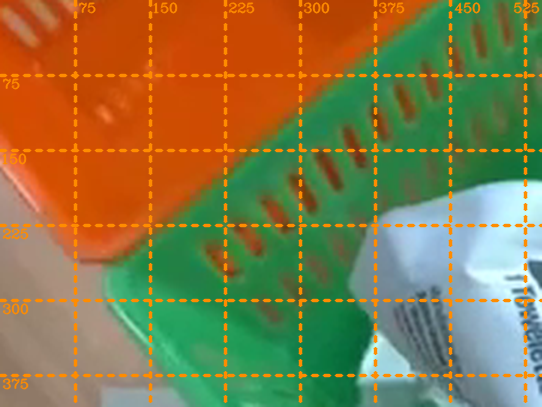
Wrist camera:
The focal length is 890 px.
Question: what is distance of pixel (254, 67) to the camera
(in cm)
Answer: 24.6 centimetres.

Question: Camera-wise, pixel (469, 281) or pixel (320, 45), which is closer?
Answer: Pixel (469, 281).

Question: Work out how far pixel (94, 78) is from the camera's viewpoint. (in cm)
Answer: 25.6 centimetres.

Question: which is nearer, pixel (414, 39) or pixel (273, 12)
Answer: Pixel (414, 39).

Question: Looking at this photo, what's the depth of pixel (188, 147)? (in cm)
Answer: 24.1 centimetres.

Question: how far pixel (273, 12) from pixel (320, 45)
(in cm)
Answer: 1.7 centimetres.

